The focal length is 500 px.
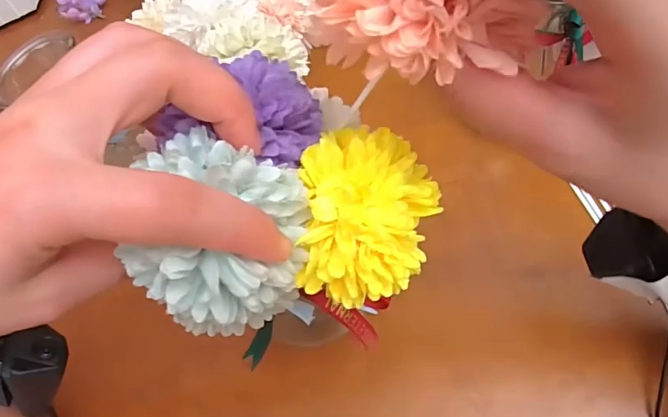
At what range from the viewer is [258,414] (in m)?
0.302

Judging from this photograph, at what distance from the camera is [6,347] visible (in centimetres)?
17.4

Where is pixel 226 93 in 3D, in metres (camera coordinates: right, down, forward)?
(-0.032, -0.036, 0.149)

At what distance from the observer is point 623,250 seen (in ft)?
0.651

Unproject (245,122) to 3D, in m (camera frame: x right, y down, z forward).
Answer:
(-0.028, -0.028, 0.156)

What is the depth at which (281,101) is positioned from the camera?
17.3cm

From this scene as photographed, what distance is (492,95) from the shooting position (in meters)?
0.126

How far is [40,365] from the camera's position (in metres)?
0.178

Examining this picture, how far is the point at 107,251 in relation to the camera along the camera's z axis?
15.0 centimetres

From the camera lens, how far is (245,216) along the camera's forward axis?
0.144m

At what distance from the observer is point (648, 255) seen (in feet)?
0.617
